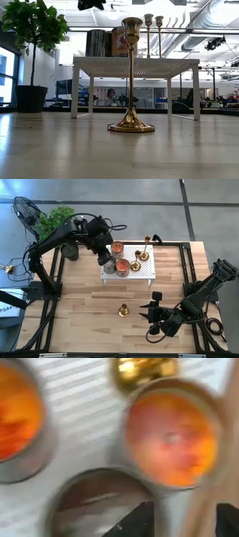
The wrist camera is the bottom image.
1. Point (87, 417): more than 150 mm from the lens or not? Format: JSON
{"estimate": true}
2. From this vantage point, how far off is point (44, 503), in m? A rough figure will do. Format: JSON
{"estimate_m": 0.26}
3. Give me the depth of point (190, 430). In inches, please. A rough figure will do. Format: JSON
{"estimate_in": 8}
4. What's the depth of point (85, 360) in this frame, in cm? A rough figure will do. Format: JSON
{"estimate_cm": 30}
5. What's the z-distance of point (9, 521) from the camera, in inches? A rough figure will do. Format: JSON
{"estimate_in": 10}
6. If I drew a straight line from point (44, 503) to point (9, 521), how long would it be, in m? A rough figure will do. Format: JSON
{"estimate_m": 0.03}
